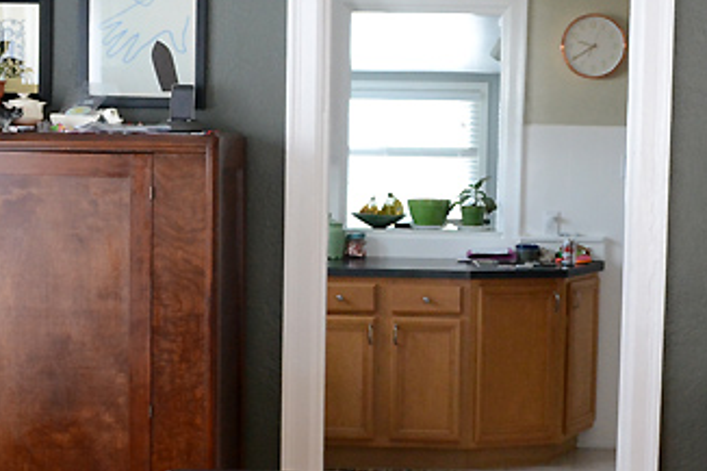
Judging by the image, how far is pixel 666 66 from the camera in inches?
137

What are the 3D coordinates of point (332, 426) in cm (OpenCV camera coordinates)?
(-8, 80, 546)

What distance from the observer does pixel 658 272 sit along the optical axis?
11.5 ft

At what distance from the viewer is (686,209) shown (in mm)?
3508

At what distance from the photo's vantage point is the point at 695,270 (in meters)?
3.51

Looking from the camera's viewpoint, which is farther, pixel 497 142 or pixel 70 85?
pixel 497 142

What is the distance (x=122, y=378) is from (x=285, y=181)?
74 centimetres

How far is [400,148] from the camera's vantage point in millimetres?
6282

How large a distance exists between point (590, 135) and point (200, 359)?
3161 millimetres

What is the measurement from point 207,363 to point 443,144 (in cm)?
324

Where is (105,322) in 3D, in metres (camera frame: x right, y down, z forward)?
(-0.60, 0.21, 3.21)

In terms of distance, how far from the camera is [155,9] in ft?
11.8

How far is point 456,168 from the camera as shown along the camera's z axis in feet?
20.5

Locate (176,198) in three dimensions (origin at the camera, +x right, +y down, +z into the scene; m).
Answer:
(-0.42, -0.09, 3.17)

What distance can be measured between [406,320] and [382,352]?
6.7 inches

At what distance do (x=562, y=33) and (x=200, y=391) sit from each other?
10.8 feet

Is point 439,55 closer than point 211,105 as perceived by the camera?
No

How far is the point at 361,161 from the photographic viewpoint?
20.6 feet

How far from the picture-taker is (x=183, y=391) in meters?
3.20

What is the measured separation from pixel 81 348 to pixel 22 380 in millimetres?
168

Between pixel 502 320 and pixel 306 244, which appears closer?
pixel 306 244
